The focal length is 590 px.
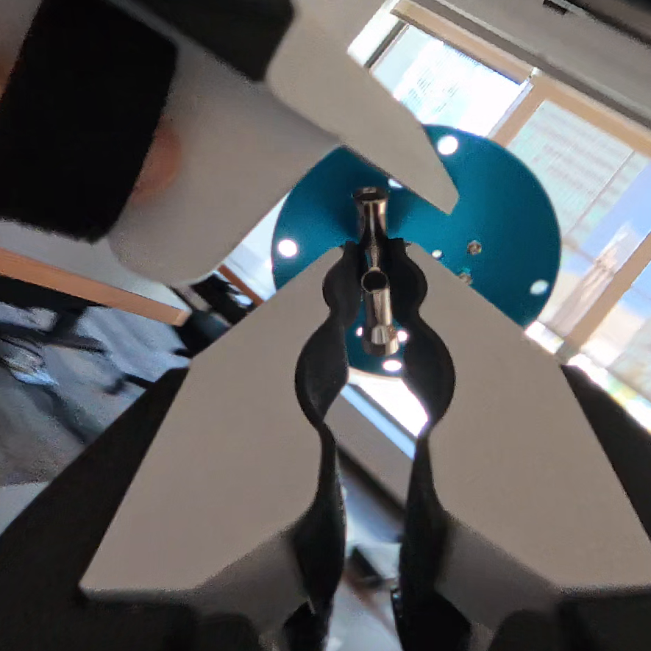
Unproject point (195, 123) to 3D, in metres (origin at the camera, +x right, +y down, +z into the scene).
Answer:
(-0.023, -0.038, 0.113)

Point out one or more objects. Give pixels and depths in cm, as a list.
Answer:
- disc (488, 230): 15.6 cm

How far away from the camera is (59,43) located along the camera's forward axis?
0.309ft

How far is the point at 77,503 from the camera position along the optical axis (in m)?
0.078

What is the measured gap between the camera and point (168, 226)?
4.77 inches

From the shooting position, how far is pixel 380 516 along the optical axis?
3.304m

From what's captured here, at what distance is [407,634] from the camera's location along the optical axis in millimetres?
550

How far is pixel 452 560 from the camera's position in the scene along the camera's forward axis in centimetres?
7.1

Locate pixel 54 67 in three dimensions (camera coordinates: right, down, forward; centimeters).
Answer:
(-4.0, -4.0, 9.4)

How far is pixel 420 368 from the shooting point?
103 mm

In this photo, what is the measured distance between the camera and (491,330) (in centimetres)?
10.0
